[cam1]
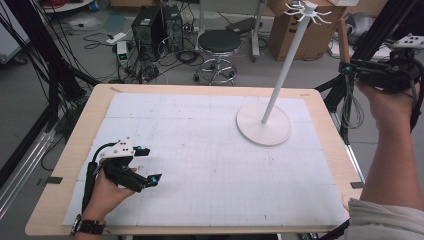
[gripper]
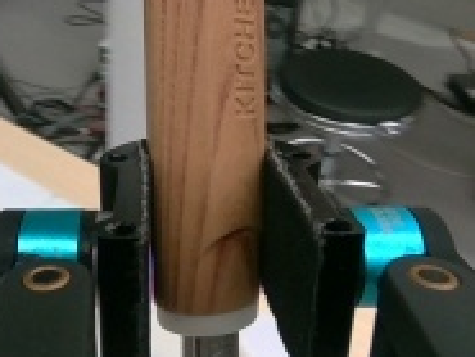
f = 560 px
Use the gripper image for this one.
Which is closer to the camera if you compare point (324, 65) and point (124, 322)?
point (124, 322)
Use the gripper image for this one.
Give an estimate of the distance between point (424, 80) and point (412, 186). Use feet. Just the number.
2.2
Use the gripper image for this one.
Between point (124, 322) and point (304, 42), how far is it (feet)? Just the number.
7.6
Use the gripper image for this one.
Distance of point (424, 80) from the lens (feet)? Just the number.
7.4
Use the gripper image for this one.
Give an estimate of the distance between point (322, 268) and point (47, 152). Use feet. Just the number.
2.0
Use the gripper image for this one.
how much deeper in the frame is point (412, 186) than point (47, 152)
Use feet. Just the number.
3.6
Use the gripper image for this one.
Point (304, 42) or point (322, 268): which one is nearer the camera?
point (322, 268)
